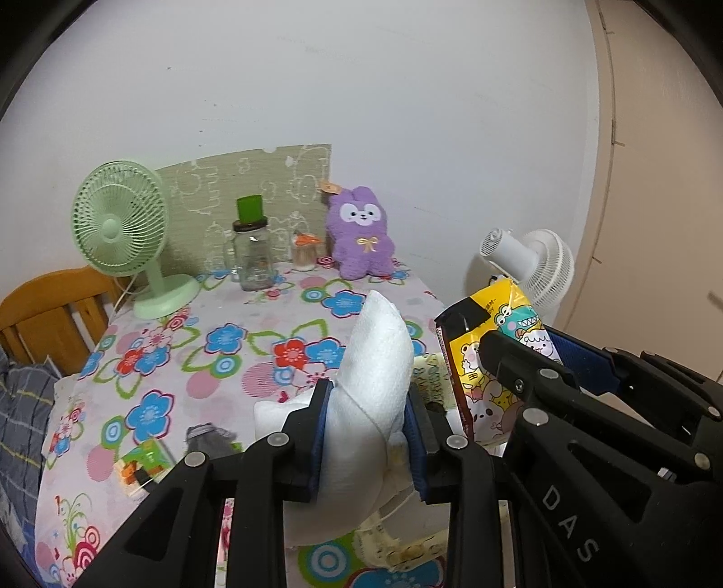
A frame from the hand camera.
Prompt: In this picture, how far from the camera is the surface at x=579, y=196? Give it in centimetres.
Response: Maybe 80.0 cm.

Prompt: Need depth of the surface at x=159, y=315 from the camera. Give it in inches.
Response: Roughly 17.7 in.

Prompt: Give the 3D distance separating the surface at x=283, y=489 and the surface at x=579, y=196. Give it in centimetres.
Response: Straight line: 128.0 cm.

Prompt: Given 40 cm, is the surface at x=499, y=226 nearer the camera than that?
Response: No.

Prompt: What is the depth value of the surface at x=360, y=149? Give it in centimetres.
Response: It's roughly 57.5 cm from the lens.

